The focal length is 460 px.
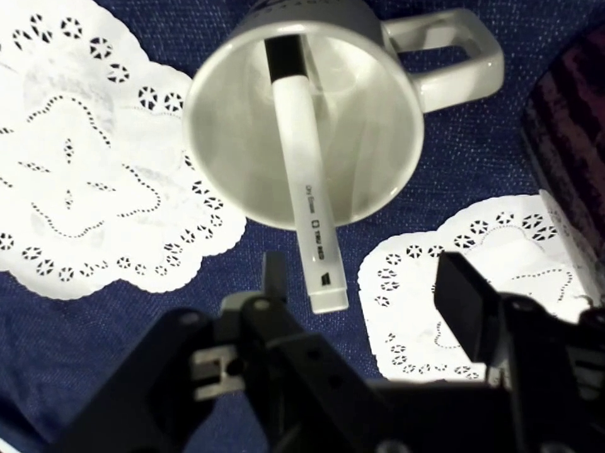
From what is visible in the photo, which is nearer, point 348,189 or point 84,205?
point 348,189

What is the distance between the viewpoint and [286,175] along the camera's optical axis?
0.216m

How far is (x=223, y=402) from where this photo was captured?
52.6 cm

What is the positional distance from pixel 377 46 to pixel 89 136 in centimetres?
20.1

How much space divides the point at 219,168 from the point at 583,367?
14.5cm

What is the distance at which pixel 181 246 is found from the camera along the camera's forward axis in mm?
349

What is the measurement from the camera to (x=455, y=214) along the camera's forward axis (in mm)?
325

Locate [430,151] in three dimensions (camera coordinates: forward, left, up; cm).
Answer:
(29.3, -7.9, 4.7)

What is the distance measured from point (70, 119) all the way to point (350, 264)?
222mm

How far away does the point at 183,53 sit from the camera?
249 millimetres

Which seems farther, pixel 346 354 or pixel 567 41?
pixel 346 354

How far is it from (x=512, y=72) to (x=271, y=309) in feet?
0.681

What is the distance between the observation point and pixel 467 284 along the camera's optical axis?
0.143m

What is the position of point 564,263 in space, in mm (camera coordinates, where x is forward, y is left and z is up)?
(348, -190, -27)

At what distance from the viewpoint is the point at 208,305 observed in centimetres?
40.2

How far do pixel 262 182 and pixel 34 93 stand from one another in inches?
6.28

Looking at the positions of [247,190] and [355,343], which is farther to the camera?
[355,343]

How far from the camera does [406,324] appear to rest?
0.411m

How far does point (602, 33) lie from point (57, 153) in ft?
1.023

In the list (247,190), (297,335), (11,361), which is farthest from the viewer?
(11,361)

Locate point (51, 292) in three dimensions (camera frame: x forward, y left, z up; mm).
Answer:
(383, 214, -56)

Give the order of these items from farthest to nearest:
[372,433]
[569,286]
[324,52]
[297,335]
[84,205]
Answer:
[569,286] → [84,205] → [324,52] → [297,335] → [372,433]

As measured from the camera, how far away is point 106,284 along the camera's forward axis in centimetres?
38.6
